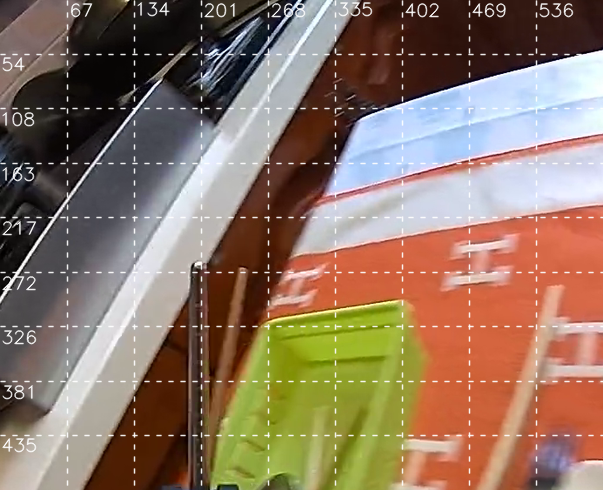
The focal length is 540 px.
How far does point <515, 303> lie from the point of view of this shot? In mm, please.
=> 316 millimeters.
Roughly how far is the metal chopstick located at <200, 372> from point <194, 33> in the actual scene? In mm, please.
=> 755 millimeters.
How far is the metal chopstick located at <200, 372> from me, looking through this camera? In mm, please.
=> 137 millimeters.
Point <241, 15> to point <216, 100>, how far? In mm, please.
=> 447 millimeters.
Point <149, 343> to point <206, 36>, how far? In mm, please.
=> 576 millimeters.
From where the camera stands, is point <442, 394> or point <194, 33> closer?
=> Point <442, 394>.
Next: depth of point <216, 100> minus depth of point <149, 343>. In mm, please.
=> 238 millimeters.
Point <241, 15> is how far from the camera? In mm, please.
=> 1014 millimeters.
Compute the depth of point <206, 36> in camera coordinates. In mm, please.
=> 816 millimeters.
